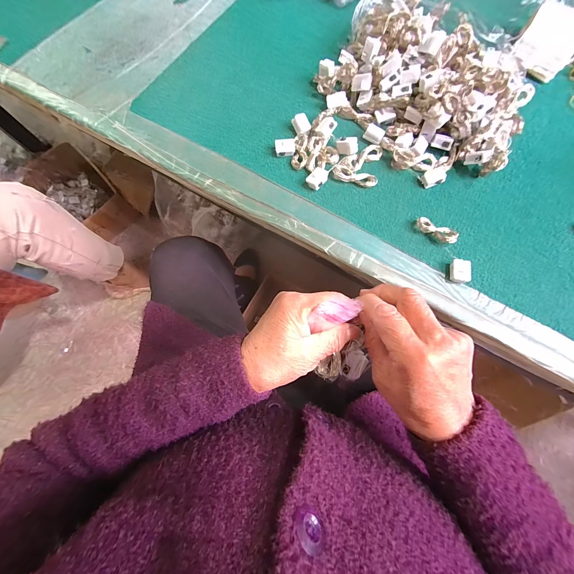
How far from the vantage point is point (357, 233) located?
1.174ft

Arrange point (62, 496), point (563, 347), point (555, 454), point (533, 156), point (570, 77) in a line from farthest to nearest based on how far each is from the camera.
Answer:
point (555, 454), point (570, 77), point (533, 156), point (563, 347), point (62, 496)

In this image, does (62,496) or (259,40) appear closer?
(62,496)

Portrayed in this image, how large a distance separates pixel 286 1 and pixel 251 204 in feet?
1.352

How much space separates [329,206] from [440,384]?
25.9 cm

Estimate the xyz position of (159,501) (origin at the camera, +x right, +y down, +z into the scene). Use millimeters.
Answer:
(-82, 137, 171)

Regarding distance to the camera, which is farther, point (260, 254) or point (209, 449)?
point (260, 254)

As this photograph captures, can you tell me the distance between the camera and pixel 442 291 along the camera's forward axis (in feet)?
1.118

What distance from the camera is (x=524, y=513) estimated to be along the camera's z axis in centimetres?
18.6

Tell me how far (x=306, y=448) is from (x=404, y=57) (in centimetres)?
49.2

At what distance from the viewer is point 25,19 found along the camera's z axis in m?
0.439

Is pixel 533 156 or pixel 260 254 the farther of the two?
pixel 260 254

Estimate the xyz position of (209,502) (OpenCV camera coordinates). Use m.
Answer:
(-0.049, 0.136, 0.168)

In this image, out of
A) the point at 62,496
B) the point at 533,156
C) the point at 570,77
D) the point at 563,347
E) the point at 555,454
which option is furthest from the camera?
the point at 555,454

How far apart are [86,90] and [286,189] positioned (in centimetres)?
35.3

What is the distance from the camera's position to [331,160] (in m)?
0.380

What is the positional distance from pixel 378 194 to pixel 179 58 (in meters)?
0.387

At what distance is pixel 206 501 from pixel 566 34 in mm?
755

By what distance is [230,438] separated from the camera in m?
0.219

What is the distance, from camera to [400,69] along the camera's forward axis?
0.372 metres

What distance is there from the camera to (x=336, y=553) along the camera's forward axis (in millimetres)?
159

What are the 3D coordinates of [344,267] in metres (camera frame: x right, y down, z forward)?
(0.076, -0.027, 0.355)

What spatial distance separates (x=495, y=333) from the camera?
33.0cm
